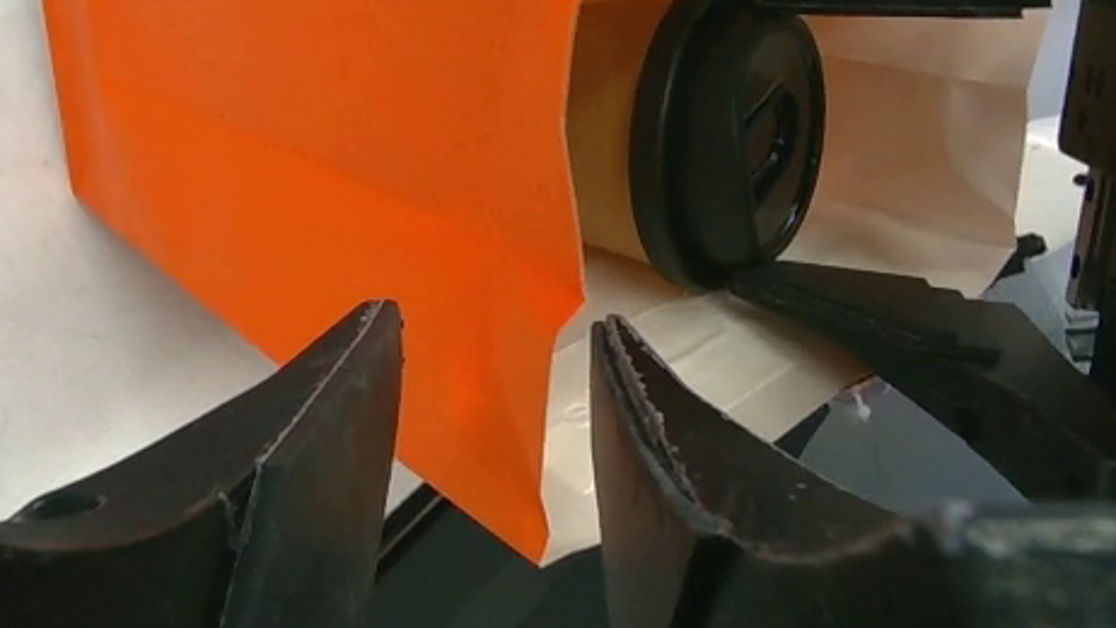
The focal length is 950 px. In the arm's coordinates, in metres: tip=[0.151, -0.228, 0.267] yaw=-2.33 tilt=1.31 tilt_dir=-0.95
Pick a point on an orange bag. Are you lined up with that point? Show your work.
Orange bag: at (312, 76)
Where the gripper would land, going straight down: (492, 330)
Offset right in the picture: about -0.019 m
Offset up in the picture: about 0.056 m
Picture right, in the arm's axes = (cos(yaw), sin(yaw)) = (cos(-2.33), sin(-2.33)) = (-0.688, -0.725)
Picture up, in the arm's axes = (-sin(yaw), cos(yaw)) = (0.725, -0.688)
Move = offset right * picture right + offset up * picture up = -0.019 * (-0.688, -0.725) + 0.056 * (0.725, -0.688) = (0.054, -0.025) m
New position = tip + move = (0.151, -0.228) + (0.054, -0.025) = (0.205, -0.253) m
Distance to move = sqrt(0.054^2 + (-0.025)^2) = 0.060 m
Lined up (within 0.02 m)? 0.060 >= 0.02, so no
